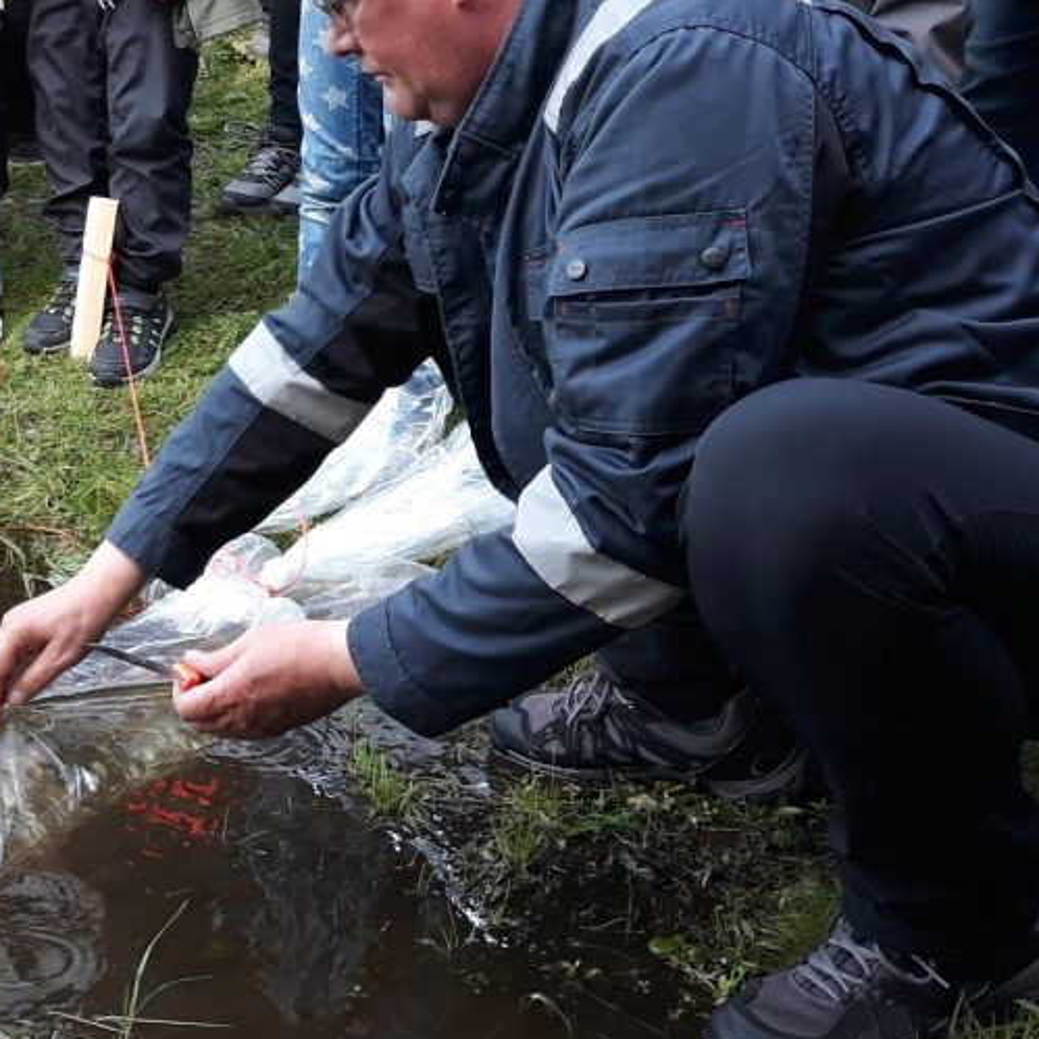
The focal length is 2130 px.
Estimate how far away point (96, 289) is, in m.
4.746
